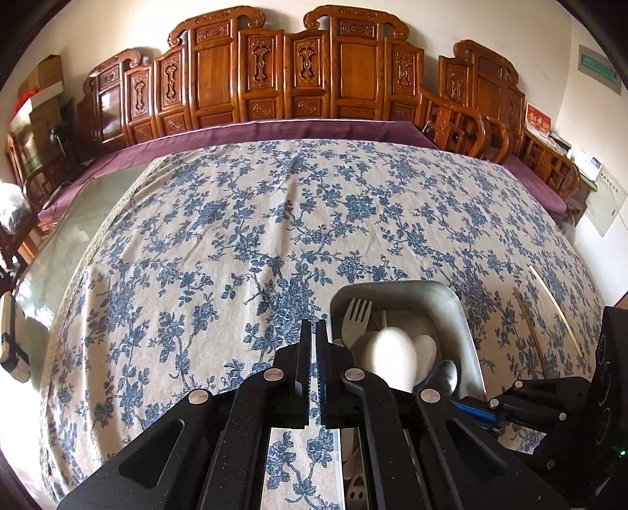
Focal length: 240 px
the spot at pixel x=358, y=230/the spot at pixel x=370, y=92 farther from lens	The spot at pixel x=370, y=92.
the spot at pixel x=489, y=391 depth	18.0 cm.
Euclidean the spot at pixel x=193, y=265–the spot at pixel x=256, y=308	10.8 cm.
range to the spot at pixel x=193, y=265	27.9 cm.
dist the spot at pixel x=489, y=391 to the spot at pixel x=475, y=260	18.9 cm.
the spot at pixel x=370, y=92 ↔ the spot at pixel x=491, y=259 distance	105.4 cm.
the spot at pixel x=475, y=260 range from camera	29.5 cm.
